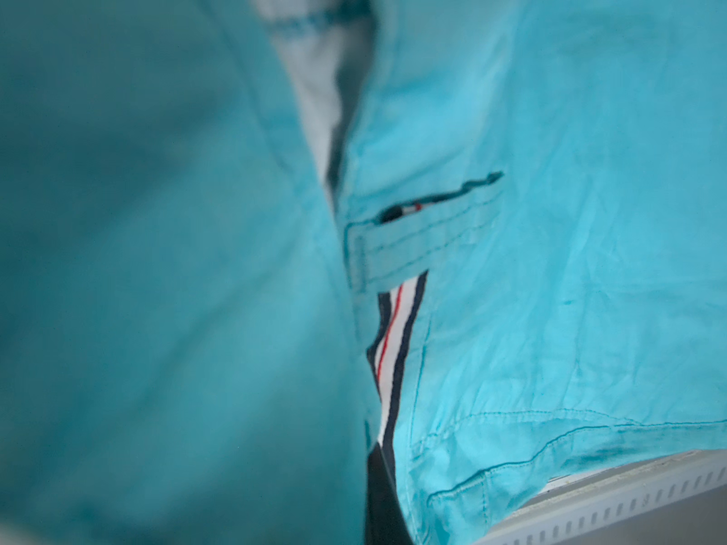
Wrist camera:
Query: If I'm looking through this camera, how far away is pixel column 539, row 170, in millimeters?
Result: 112 millimeters.
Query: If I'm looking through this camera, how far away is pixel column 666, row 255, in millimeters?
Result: 135 millimeters.
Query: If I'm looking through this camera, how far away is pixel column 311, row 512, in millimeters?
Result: 63 millimeters.
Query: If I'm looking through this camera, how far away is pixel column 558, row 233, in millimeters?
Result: 125 millimeters.
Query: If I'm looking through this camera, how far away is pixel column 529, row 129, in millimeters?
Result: 105 millimeters.
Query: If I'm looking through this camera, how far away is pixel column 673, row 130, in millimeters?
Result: 116 millimeters.
